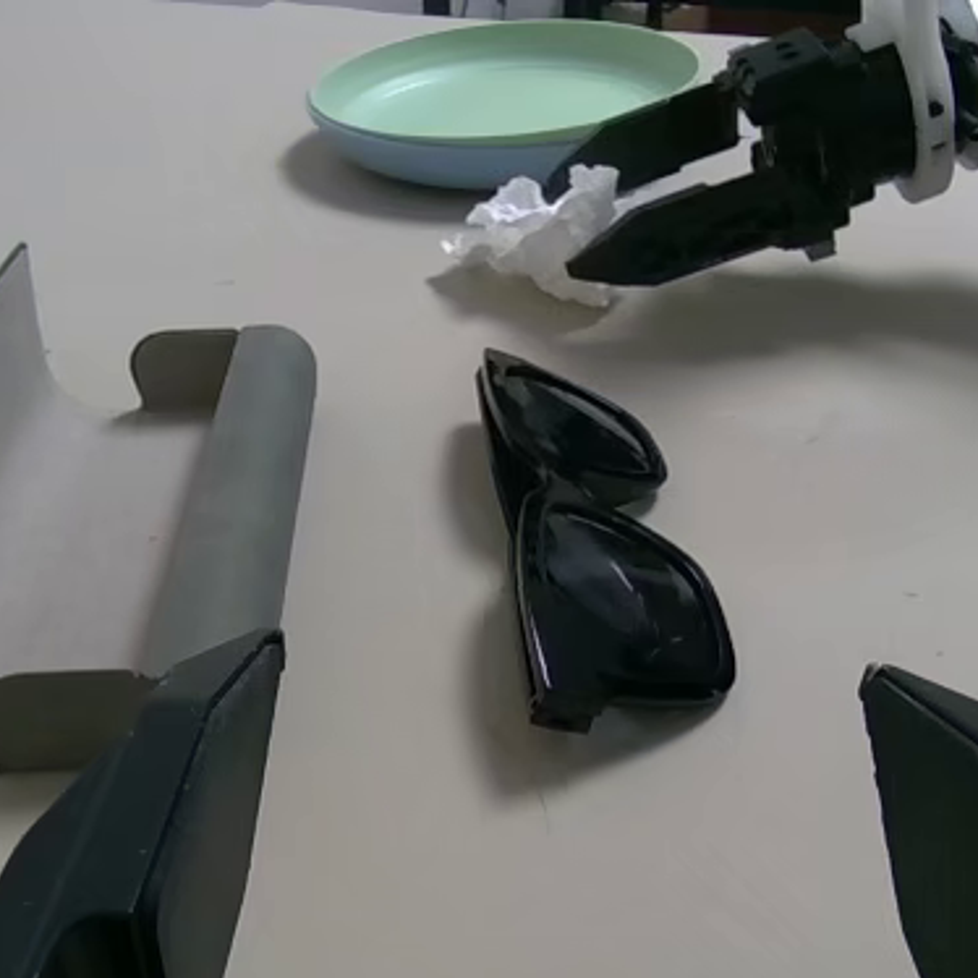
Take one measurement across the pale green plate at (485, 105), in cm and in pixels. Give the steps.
Actual size ~ 19.0 cm
Edges: (323, 129), (693, 76)
Apparent size = sqrt((693 - 323)**2 + (129 - 76)**2) = 374 px
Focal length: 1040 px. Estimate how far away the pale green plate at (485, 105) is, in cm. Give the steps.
Distance from the camera = focal length * actual size / apparent size = 1040 * 19.0 / 374 = 52.8 cm
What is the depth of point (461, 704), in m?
0.242
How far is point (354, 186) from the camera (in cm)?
48.8
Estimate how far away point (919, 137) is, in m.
0.337
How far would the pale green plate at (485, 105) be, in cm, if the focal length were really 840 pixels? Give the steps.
Distance from the camera = focal length * actual size / apparent size = 840 * 19.0 / 374 = 42.7 cm
